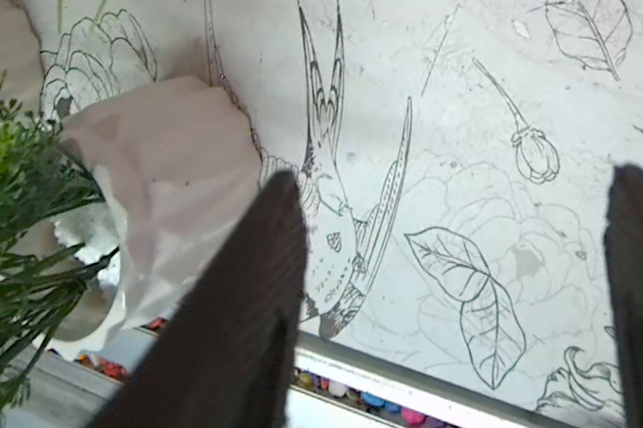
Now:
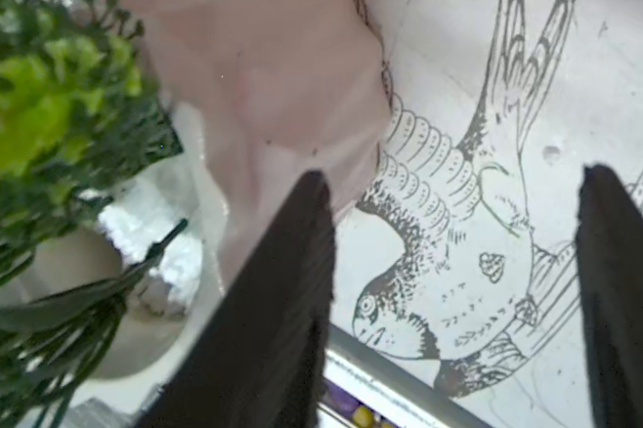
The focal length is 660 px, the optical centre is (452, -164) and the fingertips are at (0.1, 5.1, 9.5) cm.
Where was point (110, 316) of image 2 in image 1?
[71, 291]
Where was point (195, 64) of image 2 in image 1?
[107, 146]
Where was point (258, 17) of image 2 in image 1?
[151, 113]
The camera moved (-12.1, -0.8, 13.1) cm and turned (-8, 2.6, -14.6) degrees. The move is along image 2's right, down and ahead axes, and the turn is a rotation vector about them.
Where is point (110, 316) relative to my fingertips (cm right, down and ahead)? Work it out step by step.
Match in image 1: (71, 291)
Lens distortion: small, but non-square pixels can throw off triangulation
Depth by eye ≈ 14.1 cm
Right of the camera ≈ -7.3 cm
Down from the camera ≈ 9.6 cm
From the fingertips = (right, down, depth) - fingertips = (-7.3, 9.6, 14.1) - (0.1, 5.1, 9.5) = (-7.4, 4.5, 4.6) cm
If I closed now, would that point be between the fingertips? no
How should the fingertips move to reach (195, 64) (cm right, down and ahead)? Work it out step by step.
Match in image 1: (107, 146)
Lens distortion: small
With the camera's turn undone = (107, 146) rotated by (8, -2.6, 14.6) degrees = (30, -49)
Shift in x = 30 - 195 = -165 px
Pixels from centre = 30 - 452 = -422 px
Depth = (focal length × move right - pixels from centre × move ahead) / shift = (660 × (-12.1) - (-422) × 13.1) / (-165) = (-7986 - (-5528.2)) / (-165) = -2457.8 / (-165) = 14.9 cm
Right of the camera ≈ -5.8 cm
Down from the camera ≈ 4.8 cm
From the fingertips = (right, down, depth) - fingertips = (-5.8, 4.8, 14.9) - (0.1, 5.1, 9.5) = (-5.9, -0.3, 5.4) cm
If I closed now, would that point be between the fingertips? no
